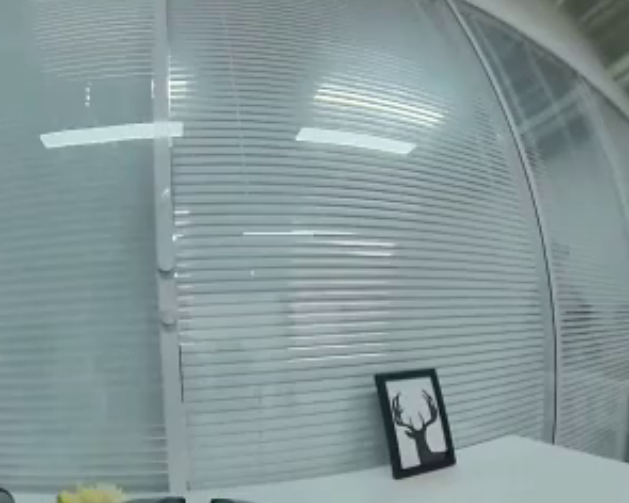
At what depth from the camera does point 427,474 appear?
0.552m

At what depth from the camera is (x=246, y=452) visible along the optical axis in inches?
19.87

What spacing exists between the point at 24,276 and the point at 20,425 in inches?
11.48

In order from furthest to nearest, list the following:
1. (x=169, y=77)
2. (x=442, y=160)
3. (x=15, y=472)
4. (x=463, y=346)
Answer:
(x=442, y=160)
(x=463, y=346)
(x=169, y=77)
(x=15, y=472)

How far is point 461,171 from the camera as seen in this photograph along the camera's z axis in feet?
3.089

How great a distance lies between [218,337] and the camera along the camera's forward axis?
55.1cm

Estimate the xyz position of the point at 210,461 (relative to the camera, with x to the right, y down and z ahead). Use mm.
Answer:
(-168, 373, 472)

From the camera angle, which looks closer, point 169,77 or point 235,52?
point 169,77

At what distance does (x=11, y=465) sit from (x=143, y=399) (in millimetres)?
305

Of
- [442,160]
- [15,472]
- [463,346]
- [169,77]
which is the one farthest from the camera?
[442,160]

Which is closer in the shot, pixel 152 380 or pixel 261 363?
pixel 152 380

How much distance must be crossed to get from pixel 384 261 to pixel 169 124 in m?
0.541

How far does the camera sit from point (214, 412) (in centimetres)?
50.5

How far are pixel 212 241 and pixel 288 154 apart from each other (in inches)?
10.58

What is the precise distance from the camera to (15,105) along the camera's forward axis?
1.766 feet

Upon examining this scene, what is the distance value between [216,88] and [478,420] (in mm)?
998

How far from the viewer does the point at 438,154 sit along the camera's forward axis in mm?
922

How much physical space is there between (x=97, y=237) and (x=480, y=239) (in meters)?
0.916

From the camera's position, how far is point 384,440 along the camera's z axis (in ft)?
2.046

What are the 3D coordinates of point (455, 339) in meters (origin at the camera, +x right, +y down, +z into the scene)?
(0.341, 0.191, 0.770)

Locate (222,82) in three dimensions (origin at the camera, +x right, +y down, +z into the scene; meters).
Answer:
(-0.187, -0.406, 0.738)

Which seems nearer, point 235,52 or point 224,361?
point 224,361

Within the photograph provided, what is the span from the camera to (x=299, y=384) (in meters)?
0.587
